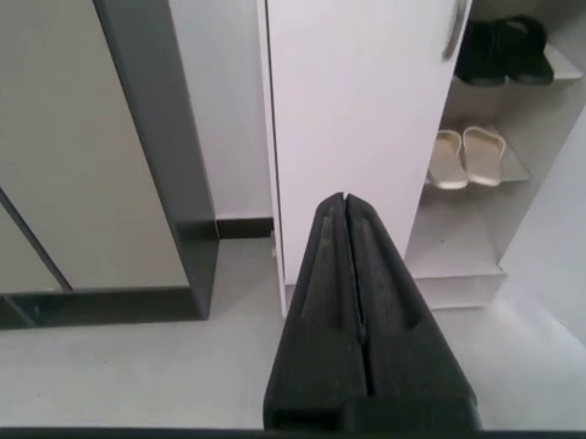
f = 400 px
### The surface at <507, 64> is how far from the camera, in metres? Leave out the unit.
0.605

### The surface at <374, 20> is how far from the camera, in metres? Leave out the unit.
0.471

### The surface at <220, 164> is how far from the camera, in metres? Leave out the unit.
0.964

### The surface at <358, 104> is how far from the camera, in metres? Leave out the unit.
0.549

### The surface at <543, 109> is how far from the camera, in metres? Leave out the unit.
0.710

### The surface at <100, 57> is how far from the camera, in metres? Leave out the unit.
0.498

